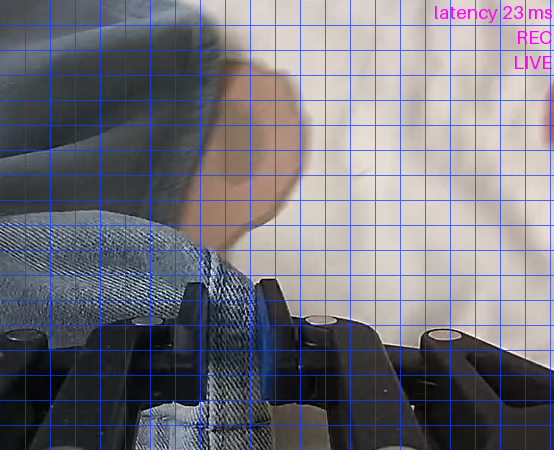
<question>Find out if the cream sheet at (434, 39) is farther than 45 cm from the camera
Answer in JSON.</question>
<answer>{"value": false}</answer>
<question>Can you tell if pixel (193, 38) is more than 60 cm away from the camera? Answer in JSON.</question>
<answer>{"value": false}</answer>
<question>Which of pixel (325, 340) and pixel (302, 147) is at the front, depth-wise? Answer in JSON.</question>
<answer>{"value": "pixel (325, 340)"}</answer>
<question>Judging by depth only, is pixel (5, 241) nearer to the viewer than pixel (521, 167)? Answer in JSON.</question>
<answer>{"value": true}</answer>
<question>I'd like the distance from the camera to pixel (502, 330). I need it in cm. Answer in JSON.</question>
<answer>{"value_cm": 18.0}</answer>
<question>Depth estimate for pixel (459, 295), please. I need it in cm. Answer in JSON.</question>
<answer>{"value_cm": 18.6}</answer>
